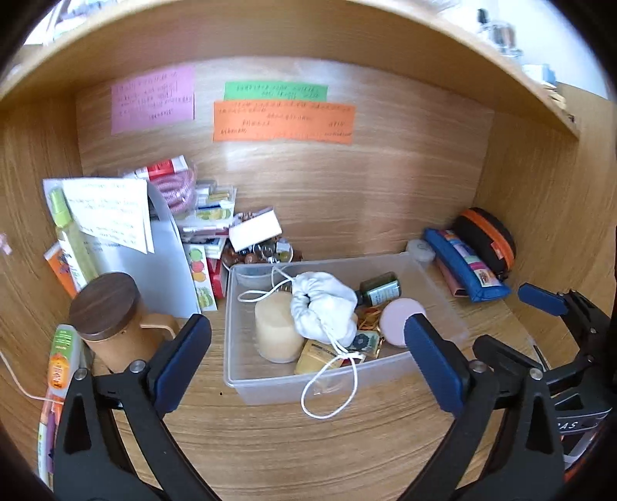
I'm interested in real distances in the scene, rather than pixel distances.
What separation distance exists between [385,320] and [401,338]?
3.1cm

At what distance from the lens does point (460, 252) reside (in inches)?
14.56

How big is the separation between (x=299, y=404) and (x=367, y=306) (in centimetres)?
16.3

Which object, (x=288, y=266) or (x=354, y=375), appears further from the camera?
(x=288, y=266)

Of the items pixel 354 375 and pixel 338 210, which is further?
pixel 338 210

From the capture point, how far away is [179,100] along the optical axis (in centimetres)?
25.1

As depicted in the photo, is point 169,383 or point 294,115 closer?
point 169,383

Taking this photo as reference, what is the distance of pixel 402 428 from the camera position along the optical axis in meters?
0.19

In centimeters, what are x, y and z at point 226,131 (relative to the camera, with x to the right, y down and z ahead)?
(-11.7, -17.0, 29.7)

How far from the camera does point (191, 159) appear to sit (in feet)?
1.01

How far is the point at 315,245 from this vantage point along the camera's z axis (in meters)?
0.43

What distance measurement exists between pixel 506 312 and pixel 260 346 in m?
0.45

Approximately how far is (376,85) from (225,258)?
346mm

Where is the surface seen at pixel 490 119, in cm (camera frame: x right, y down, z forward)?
(38.0, -27.1, 32.7)

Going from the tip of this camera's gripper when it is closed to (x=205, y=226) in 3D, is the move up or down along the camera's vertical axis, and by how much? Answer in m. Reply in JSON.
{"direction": "up", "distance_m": 0.061}

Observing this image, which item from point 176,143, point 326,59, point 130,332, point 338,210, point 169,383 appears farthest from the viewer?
point 338,210

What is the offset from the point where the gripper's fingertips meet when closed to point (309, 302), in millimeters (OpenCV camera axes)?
(1, 13, 81)

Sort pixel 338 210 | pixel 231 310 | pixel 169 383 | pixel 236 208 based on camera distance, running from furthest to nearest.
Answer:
pixel 338 210, pixel 236 208, pixel 231 310, pixel 169 383

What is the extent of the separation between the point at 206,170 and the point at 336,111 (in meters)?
0.21

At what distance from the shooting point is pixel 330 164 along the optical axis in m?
0.36

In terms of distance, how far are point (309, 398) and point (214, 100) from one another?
1.306 ft

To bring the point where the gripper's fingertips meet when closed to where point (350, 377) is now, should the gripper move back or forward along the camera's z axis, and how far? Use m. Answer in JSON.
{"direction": "forward", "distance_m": 0.068}

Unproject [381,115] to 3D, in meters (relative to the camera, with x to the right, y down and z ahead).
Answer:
(0.116, -0.211, 0.319)

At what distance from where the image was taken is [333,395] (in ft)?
0.75

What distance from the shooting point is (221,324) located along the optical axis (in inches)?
11.78

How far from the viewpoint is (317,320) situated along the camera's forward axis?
0.636 ft

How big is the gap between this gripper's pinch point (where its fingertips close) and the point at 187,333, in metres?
0.07
